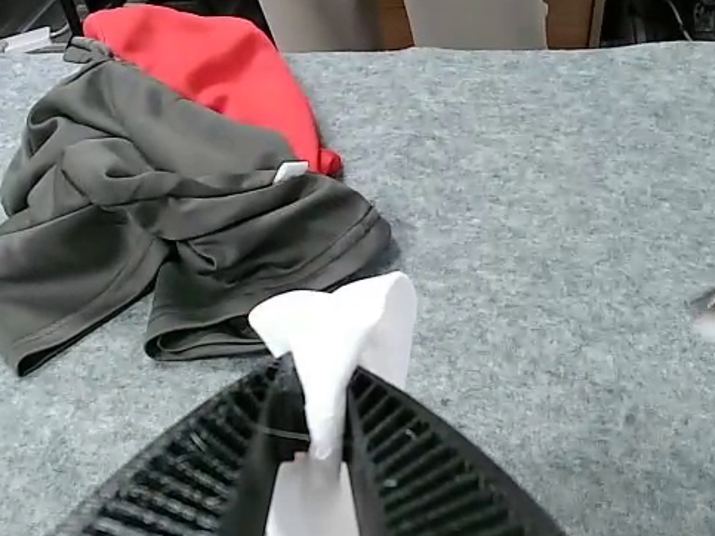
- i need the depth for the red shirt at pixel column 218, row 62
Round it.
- Approx. 45 centimeters
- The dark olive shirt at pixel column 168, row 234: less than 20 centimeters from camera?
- No
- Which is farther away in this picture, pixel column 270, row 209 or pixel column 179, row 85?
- Pixel column 179, row 85
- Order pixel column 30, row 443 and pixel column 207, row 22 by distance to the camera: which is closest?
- Pixel column 30, row 443
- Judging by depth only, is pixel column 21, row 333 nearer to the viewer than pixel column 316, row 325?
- No
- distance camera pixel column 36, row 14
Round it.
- Approx. 235 centimeters
